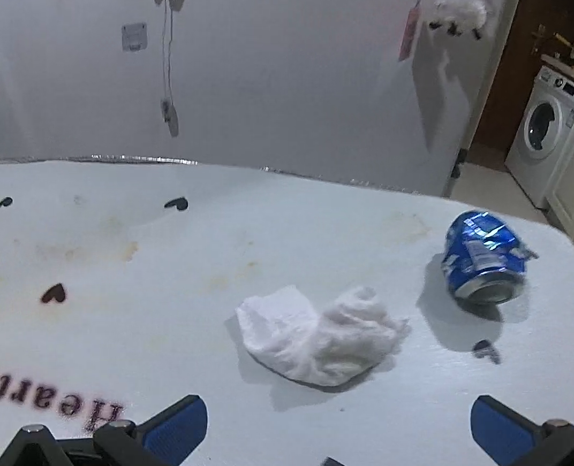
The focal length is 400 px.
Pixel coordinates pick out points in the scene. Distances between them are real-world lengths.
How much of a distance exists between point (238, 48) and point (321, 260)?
50.1 centimetres

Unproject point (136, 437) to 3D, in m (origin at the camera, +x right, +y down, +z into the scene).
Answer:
(-0.042, 0.052, 0.091)

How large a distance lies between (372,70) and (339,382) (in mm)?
594

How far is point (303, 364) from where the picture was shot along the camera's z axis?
0.265 metres

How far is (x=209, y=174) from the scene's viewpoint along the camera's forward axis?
0.500 meters

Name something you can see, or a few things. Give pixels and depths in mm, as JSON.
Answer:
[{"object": "crumpled tissue", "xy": [320, 336], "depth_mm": 263}, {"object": "table", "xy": [71, 322], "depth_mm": 303}]

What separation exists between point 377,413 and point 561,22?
3109 millimetres

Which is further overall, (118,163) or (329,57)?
(329,57)

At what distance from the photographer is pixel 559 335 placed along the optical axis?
324mm

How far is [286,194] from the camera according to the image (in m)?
0.475

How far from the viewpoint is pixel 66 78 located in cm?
74.5

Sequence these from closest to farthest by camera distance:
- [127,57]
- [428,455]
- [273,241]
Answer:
[428,455] < [273,241] < [127,57]

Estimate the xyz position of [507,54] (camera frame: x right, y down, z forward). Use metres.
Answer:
(1.493, -1.361, 2.350)

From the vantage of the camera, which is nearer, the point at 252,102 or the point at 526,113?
the point at 252,102

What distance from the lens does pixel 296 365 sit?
0.881 ft

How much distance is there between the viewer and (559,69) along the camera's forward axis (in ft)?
6.331

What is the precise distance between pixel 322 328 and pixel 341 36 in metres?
0.577

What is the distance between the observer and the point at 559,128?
187.1cm
